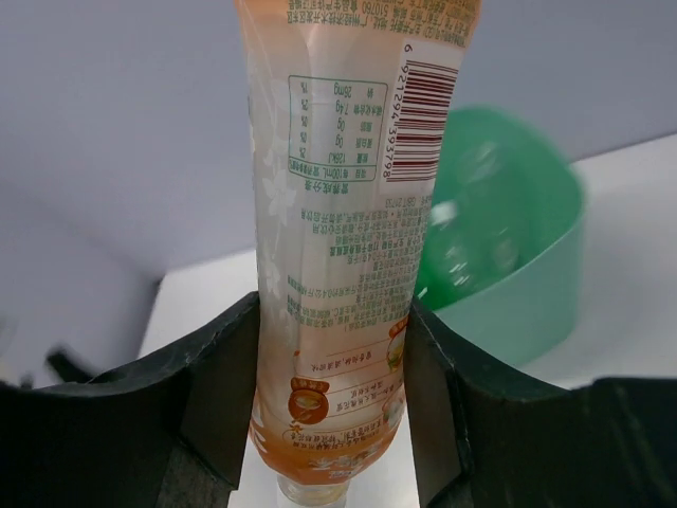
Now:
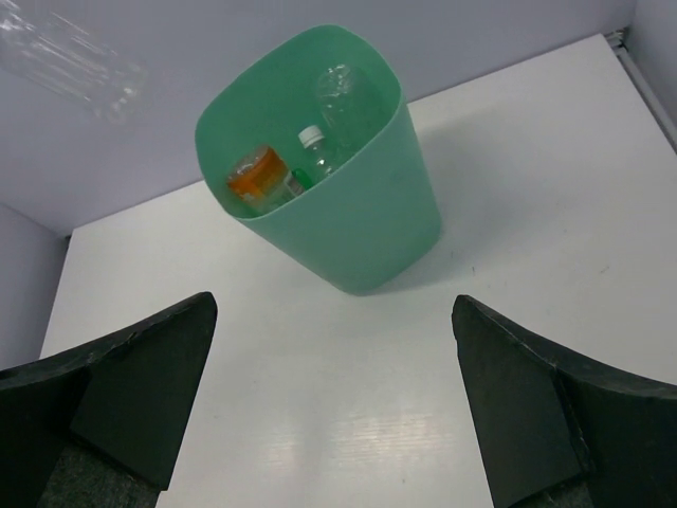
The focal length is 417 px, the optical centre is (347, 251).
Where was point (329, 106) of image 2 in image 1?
[470, 187]
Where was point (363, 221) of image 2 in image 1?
[520, 321]
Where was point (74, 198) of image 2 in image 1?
[171, 244]
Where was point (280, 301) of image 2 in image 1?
hidden
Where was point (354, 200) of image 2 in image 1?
[521, 302]
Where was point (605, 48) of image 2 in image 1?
out of view
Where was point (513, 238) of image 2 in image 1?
[671, 340]
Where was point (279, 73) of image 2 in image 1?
hidden
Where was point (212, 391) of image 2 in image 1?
hidden
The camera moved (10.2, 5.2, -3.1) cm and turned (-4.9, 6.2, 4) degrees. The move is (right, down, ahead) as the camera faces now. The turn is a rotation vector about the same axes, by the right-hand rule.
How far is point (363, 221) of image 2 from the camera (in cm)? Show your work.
In image 1: (520, 321)
Lens distortion: small
Corrected for the turn = (520, 321) rotated by (4.9, -6.2, -4) degrees = (471, 273)
Parallax in x = 471 - 363 = 108 px
Pixels from centre = 471 - 347 = 124 px
Depth = (focal length * move right - pixels from centre * move ahead) / parallax = (417 * 10.2 - 124 * (-3.1)) / 108 = (4253.4 - (-384.4)) / 108 = 4637.8 / 108 = 42.9 cm
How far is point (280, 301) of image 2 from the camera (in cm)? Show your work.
In image 1: hidden, so can't triangulate
Depth ≈ 63.6 cm
